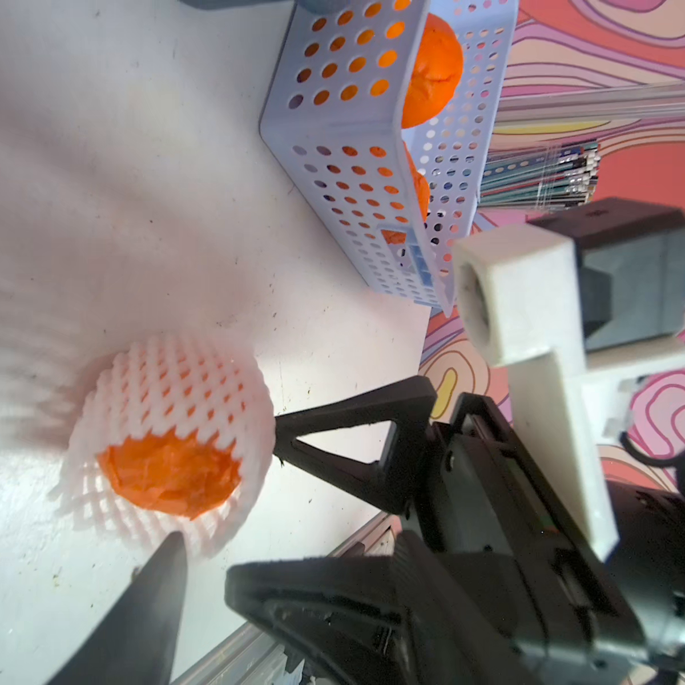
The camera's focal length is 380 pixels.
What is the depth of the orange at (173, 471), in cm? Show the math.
True size ≈ 4.7 cm
Edge pixels: (99, 454), (236, 486)
Size in pixels = √((236 − 99)² + (486 − 454)²) = 141 px
Depth = focal length × true size ÷ size in pixels = 380 × 4.7 ÷ 141 = 12.7 cm
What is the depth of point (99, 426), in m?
0.133
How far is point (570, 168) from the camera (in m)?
0.459
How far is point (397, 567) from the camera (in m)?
0.095
